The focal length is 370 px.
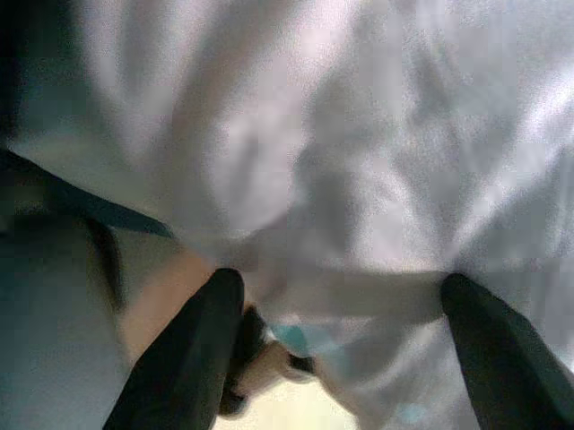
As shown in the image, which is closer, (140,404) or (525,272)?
(140,404)

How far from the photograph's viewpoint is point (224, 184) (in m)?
0.10

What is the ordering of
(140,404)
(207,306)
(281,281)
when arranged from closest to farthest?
(140,404)
(207,306)
(281,281)

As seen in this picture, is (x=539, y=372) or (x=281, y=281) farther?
(x=281, y=281)

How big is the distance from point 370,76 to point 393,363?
0.258 ft

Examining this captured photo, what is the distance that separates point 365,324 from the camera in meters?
0.10

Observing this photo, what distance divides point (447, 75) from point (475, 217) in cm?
3.5

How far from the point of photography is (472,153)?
0.08m

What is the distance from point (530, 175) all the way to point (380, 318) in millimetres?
52

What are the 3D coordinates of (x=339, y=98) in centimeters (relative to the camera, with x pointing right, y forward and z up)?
(1.1, 8.0, 2.6)

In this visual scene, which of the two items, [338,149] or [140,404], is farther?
[338,149]

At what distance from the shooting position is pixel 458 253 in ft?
0.31

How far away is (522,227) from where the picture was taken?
9.2 cm

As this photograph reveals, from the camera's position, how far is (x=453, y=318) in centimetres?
8.8

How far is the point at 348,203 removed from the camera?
0.304 feet

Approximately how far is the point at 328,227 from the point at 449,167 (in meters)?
0.03

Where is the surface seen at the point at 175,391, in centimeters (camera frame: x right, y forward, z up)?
(-1.9, 6.5, -3.0)

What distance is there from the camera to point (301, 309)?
0.11 metres

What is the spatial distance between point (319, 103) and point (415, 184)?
3.0cm

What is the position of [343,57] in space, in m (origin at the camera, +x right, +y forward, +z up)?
(0.011, 0.075, 0.033)

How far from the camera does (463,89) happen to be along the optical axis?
0.08 m

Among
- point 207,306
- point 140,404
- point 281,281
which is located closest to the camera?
point 140,404

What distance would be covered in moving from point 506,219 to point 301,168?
5.2cm
